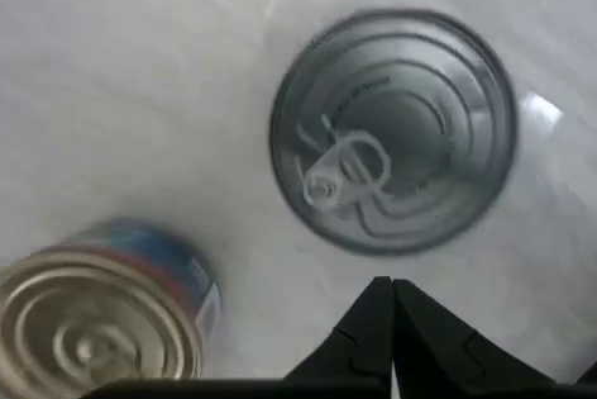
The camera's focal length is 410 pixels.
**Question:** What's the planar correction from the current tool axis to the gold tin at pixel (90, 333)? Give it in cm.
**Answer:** left by 11.3 centimeters, down by 3.9 centimeters

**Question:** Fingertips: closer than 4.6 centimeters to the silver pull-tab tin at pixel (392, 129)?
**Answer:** no

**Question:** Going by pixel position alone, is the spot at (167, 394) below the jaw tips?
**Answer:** yes

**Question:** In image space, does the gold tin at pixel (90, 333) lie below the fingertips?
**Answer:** yes

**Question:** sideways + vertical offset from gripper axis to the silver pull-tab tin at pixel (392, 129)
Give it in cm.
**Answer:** right by 0.4 centimeters, up by 3.2 centimeters

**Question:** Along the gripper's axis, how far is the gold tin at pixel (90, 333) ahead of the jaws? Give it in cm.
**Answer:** 3.5 centimeters

